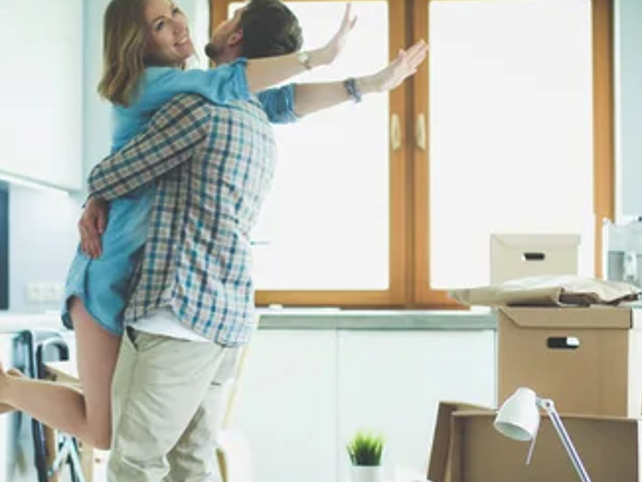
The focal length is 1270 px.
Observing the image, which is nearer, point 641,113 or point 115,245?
point 115,245

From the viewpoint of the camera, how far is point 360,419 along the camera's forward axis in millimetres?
4513

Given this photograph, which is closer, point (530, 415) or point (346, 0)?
point (530, 415)

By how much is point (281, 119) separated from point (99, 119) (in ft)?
7.09

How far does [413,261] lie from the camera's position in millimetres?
5068

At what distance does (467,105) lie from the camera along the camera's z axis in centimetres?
512

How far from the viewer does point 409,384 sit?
4.51 meters

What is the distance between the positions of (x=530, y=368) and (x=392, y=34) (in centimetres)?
259

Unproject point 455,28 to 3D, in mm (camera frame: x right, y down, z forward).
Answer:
(538, -851, 5159)

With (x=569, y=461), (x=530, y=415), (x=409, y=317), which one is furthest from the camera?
(x=409, y=317)

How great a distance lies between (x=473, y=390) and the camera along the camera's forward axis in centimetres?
450

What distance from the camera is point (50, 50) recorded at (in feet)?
15.2

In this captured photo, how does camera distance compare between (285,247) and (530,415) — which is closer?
(530,415)

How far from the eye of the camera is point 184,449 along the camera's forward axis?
2.91m

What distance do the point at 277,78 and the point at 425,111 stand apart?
98.4 inches

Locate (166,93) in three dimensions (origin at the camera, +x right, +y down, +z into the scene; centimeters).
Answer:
(-33, -31, 270)

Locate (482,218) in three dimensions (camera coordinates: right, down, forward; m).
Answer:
(0.64, -0.09, 5.08)

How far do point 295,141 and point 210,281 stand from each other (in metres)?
2.53

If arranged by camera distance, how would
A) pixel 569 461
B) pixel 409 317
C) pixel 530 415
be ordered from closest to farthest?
pixel 530 415 < pixel 569 461 < pixel 409 317

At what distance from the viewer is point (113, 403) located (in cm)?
272

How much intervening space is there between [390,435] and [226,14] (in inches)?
72.1

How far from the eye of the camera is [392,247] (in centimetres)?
507

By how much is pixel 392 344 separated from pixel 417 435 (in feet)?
1.10
